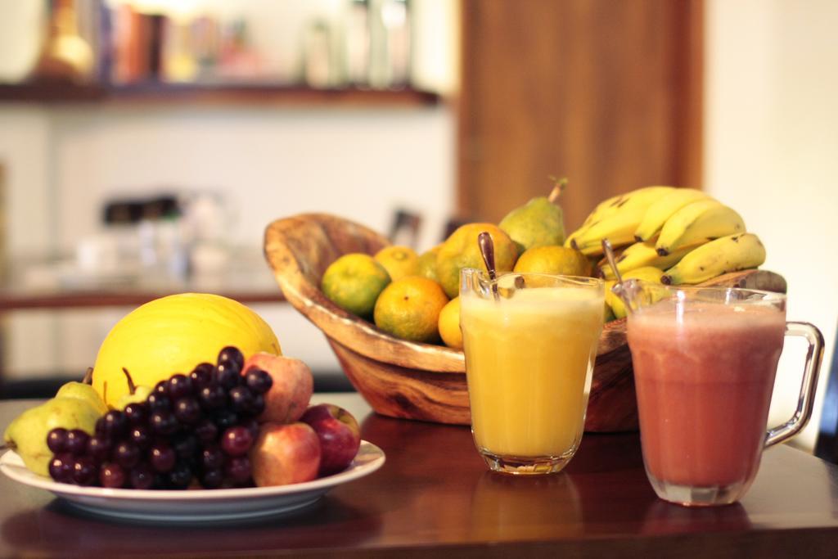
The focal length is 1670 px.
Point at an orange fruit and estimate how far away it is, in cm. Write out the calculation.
Location: (553, 261)
Endpoints: (518, 259), (590, 263)
Size in pixels = √((590 − 518)² + (263 − 259)²) = 72 px
Real size ≈ 6.1 cm
Depth = focal length × real size ÷ size in pixels = 1670 × 6.1 ÷ 72 = 141.5 cm
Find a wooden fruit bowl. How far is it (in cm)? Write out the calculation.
Location: (428, 364)
Endpoints: (286, 298), (633, 381)
Size in pixels = √((633 − 286)² + (381 − 298)²) = 357 px
Real size ≈ 30.7 cm
Depth = focal length × real size ÷ size in pixels = 1670 × 30.7 ÷ 357 = 143.6 cm
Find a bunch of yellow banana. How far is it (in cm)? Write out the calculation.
Location: (669, 235)
Endpoints: (571, 233), (764, 248)
Size in pixels = √((764 − 571)² + (248 − 233)²) = 194 px
Real size ≈ 16.7 cm
Depth = focal length × real size ÷ size in pixels = 1670 × 16.7 ÷ 194 = 143.8 cm
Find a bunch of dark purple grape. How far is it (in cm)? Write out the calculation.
Location: (173, 433)
Endpoints: (52, 475), (263, 402)
Size in pixels = √((263 − 52)² + (475 − 402)²) = 223 px
Real size ≈ 14.9 cm
Depth = focal length × real size ÷ size in pixels = 1670 × 14.9 ÷ 223 = 111.6 cm
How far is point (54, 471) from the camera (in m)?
1.12
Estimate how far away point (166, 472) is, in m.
1.11
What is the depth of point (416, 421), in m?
1.47
